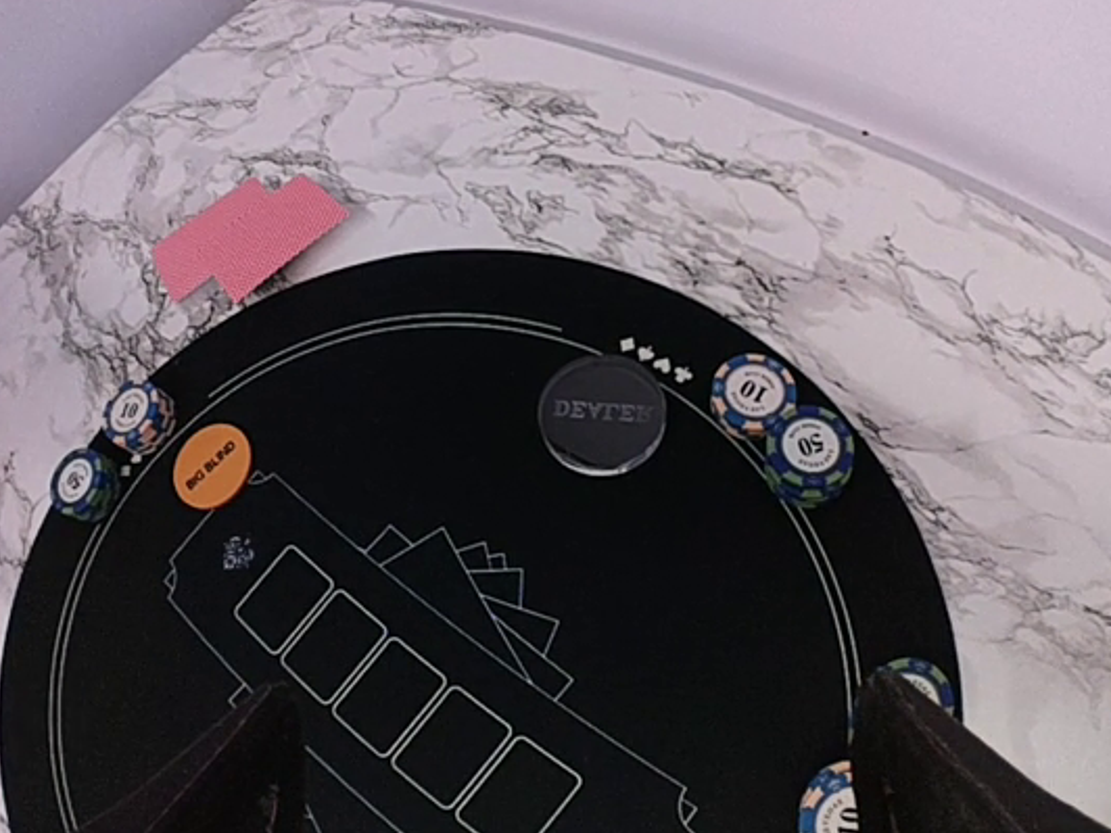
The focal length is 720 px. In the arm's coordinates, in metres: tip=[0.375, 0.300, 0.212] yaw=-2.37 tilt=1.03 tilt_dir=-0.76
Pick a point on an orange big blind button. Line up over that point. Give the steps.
Orange big blind button: at (211, 464)
Spot straight below the gripper: (619, 762)
Error right in the image ≈ -0.207 m
Error up in the image ≈ 0.140 m
Image right, in the arm's axes = (cos(yaw), sin(yaw)) = (cos(-2.37), sin(-2.37)) = (-0.717, -0.697)
Image up, in the arm's axes = (-sin(yaw), cos(yaw)) = (0.697, -0.717)
Move = error right × image right + error up × image up = -0.207 × (-0.717, -0.697) + 0.140 × (0.697, -0.717) = (0.246, 0.044) m
Target = tip + move = (0.375, 0.300) + (0.246, 0.044) = (0.621, 0.344) m
Length of the move = √(0.246² + 0.044²) = 0.250 m
Lined up to begin with (within 0.02 m)? 0.250 ≥ 0.02, so no
